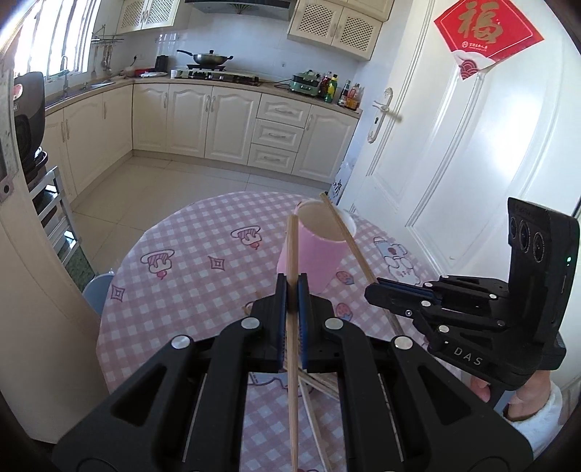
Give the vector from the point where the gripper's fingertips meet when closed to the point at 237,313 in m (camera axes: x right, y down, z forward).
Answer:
(-0.068, 0.075, 0.126)

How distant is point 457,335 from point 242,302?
0.794ft

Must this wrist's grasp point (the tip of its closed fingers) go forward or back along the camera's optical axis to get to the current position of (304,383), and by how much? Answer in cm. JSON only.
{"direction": "forward", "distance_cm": 7.1}

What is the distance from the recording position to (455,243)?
0.452 meters

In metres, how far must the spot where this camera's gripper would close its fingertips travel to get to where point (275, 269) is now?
0.202

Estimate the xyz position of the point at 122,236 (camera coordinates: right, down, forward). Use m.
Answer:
(-1.022, 0.074, 1.065)

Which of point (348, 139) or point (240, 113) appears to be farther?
point (348, 139)

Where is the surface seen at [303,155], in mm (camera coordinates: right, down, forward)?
(95, -584, 1861)

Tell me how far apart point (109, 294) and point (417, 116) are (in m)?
0.868

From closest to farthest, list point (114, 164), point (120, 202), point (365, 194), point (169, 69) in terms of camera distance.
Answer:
point (365, 194) → point (120, 202) → point (114, 164) → point (169, 69)

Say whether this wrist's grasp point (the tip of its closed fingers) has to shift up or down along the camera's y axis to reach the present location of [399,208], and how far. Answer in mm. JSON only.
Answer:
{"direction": "up", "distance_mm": 83}

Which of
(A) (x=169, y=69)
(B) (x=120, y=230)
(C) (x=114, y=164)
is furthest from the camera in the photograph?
(A) (x=169, y=69)

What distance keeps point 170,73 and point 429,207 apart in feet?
7.767

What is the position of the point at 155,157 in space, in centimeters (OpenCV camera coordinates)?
(-129.5, -63.5, 177.9)

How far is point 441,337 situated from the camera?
9.4 cm

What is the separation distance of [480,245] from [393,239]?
221mm

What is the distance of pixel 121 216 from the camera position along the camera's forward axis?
3.818 ft

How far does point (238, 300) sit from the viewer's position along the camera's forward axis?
0.891 ft

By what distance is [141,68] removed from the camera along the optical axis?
1.506m

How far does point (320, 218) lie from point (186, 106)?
1.804 metres

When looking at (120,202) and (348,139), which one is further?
(348,139)

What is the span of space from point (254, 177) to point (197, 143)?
0.602 m

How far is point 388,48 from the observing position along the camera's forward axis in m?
1.219

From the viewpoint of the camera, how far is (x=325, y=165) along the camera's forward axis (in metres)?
1.918

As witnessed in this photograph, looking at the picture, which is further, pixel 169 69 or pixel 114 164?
pixel 169 69

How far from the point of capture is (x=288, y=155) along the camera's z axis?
1.859 m

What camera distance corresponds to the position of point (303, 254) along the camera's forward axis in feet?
0.856
